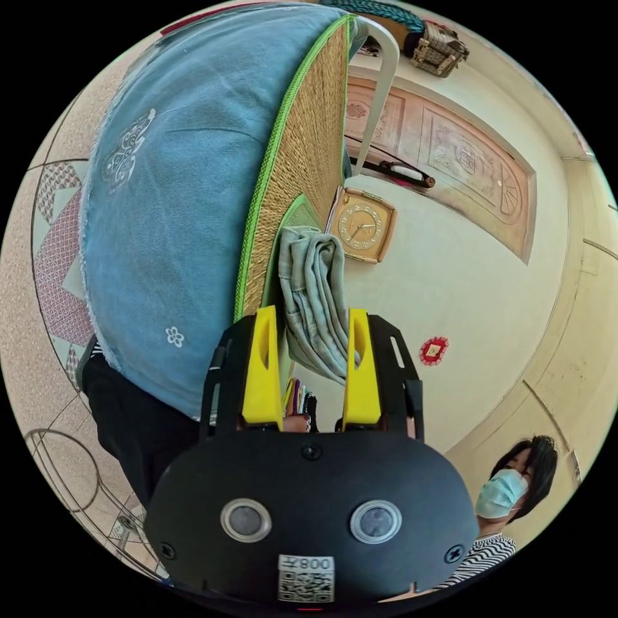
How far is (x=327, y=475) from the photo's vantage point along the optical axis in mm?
40

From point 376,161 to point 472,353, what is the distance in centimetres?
193.7

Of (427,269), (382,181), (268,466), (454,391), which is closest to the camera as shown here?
(268,466)

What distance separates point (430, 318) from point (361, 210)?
1.021 m

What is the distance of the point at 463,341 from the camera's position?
1365 mm

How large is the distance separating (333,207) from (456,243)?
3.289 ft

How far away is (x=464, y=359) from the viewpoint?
143.0cm

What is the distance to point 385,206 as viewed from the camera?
1.002 m

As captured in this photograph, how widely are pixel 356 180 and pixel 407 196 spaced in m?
0.372

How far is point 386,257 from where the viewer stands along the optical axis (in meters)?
1.197

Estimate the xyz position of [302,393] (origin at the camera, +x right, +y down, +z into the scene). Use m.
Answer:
(-0.080, 0.683, 1.496)

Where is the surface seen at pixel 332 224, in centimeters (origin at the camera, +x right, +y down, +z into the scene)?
(12.6, -55.6, 102.8)

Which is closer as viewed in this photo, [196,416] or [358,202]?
[196,416]

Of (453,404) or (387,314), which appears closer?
(387,314)

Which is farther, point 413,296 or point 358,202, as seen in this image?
point 413,296

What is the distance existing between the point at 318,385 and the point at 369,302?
996 millimetres

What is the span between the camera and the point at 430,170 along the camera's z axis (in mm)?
871

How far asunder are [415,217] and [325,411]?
2071 mm

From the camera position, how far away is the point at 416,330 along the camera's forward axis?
138.5cm

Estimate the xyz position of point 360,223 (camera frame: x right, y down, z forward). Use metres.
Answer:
(0.316, -0.601, 1.073)

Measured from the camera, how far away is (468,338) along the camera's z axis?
4.417 feet

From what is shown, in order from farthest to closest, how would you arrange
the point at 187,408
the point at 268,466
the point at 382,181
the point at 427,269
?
the point at 427,269 > the point at 382,181 > the point at 187,408 > the point at 268,466

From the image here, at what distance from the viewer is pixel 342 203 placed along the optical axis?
3.324 feet
